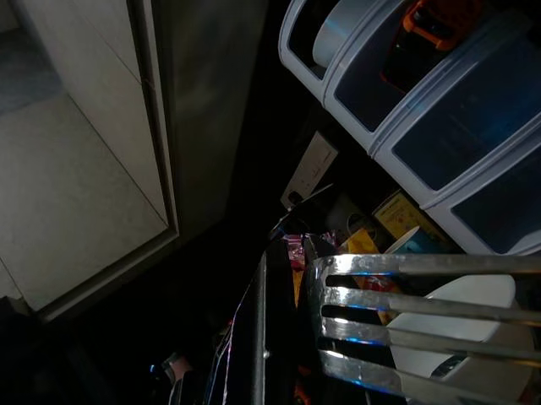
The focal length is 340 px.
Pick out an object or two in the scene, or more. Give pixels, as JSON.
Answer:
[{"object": "metal fork", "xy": [407, 329]}]

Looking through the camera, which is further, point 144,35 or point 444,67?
point 144,35

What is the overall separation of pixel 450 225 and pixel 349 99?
21.5cm

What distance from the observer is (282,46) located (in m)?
0.53

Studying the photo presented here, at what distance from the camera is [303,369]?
62 millimetres

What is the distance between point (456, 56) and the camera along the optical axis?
0.38 metres

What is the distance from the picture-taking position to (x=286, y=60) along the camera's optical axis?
53.1cm

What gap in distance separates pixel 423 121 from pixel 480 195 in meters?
0.11

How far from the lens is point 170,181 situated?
3.497 ft

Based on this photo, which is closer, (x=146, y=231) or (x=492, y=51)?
(x=492, y=51)

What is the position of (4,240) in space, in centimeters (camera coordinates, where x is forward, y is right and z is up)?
(116.2, -90.5, -15.5)

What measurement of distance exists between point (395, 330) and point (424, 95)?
1.307ft

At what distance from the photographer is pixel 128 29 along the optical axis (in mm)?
629

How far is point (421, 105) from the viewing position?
0.41m

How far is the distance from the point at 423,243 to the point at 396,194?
0.14 meters

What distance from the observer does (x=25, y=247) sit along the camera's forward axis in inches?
46.10

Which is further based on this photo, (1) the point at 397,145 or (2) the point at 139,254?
(2) the point at 139,254

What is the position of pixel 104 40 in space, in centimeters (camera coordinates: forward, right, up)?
(76.1, -36.9, 34.3)
